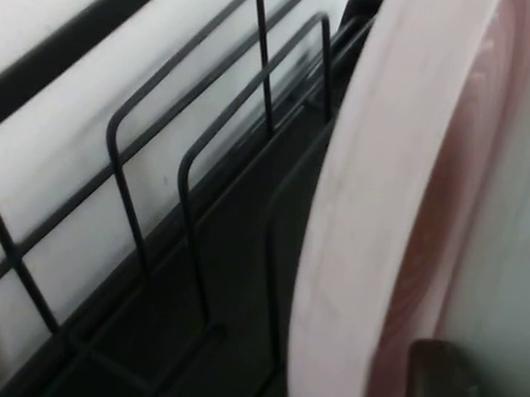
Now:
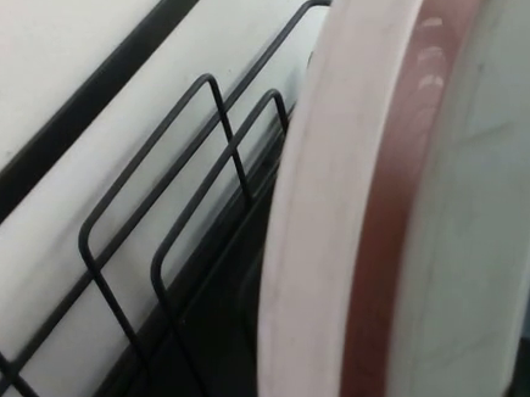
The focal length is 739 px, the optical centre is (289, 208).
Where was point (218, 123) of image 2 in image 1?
[256, 43]
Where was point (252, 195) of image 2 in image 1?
[274, 126]
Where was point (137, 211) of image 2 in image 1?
[161, 118]
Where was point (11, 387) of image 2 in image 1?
[12, 271]
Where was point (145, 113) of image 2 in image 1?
[187, 17]
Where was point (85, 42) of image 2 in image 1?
out of view
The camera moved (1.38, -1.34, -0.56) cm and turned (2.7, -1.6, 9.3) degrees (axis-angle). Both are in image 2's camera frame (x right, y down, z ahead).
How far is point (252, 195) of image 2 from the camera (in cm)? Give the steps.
Same point in image 1: (274, 126)
Lens distortion: small
With the camera's turn undone = (274, 126) rotated by (-2.7, 1.6, -9.3) degrees = (284, 163)
Disparity in x = 284 - 252 = 32 px
Pixels from centre = 284 - 289 = -5 px
Depth = (focal length · move right - pixels from centre · move ahead) / disparity = (739 · 1.38 - (-5) · (-0.56)) / 32 = (1019.82 - 2.8) / 32 = 1017.02 / 32 = 31.8 cm
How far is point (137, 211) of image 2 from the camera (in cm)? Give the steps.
Same point in image 1: (161, 118)
Lens distortion: small
With the camera's turn undone = (161, 118) rotated by (-2.7, 1.6, -9.3) degrees = (173, 173)
Disparity in y = 173 - 211 = -38 px
Pixels from centre = 173 - 208 = -35 px
Depth = (focal length · move down - pixels from centre · move ahead) / disparity = (739 · (-1.34) - (-35) · (-0.56)) / (-38) = (-990.26 - 19.6) / (-38) = -1009.86 / (-38) = 26.6 cm
